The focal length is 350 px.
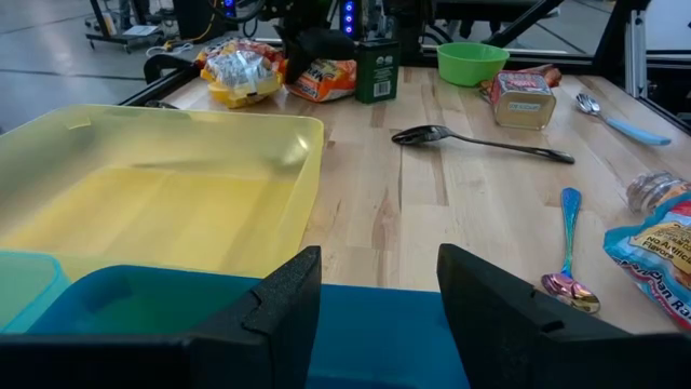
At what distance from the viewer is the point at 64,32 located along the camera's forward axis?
15.790ft

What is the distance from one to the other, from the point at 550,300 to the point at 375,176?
0.986ft

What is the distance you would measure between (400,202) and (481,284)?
252 mm

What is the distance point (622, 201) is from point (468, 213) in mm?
156

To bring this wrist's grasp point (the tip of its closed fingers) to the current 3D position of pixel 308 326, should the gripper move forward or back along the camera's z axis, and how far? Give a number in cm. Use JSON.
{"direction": "back", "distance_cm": 2.5}

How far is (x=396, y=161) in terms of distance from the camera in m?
0.392

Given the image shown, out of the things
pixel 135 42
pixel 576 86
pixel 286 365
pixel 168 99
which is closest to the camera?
pixel 286 365

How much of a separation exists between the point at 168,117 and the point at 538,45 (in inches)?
30.30

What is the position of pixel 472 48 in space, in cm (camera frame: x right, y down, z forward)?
(22.6, -27.4, 63.5)

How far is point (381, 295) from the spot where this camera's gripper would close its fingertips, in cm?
5.7

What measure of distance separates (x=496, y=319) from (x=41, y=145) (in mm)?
388

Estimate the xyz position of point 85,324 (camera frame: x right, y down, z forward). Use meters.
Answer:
(-0.124, 0.060, 0.164)

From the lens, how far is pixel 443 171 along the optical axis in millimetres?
375

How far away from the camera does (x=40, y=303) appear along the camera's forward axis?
14.9 cm

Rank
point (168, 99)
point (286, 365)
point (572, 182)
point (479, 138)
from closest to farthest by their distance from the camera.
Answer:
point (286, 365) → point (572, 182) → point (479, 138) → point (168, 99)

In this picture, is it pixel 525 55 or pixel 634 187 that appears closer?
pixel 634 187

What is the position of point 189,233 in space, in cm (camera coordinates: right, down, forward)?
(-13.2, 3.0, 29.0)

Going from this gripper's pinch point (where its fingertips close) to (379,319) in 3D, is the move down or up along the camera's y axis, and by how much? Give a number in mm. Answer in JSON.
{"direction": "down", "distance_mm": 39}

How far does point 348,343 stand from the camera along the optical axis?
181mm

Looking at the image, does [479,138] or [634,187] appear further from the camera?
[479,138]

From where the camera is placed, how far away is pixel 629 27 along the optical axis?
23.45 inches

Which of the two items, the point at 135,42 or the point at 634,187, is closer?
the point at 634,187

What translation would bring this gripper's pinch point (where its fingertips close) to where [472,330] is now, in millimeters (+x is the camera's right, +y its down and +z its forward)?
(19, 12, -27)

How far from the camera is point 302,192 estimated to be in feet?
0.830

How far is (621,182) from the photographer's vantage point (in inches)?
14.16

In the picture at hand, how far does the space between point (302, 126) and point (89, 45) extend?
18.002ft

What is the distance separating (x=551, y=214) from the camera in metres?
0.315
